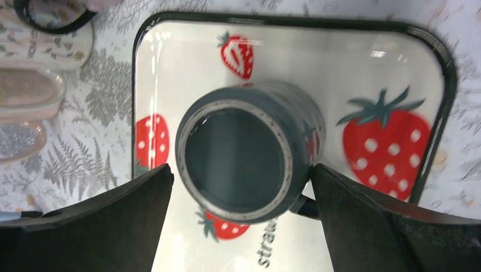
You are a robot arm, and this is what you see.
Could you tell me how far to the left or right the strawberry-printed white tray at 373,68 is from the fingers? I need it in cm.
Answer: Maybe 9.6 centimeters right.
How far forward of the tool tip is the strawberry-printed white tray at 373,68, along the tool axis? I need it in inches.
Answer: About 2.8 inches.
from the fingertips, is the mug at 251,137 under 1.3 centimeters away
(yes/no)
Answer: no
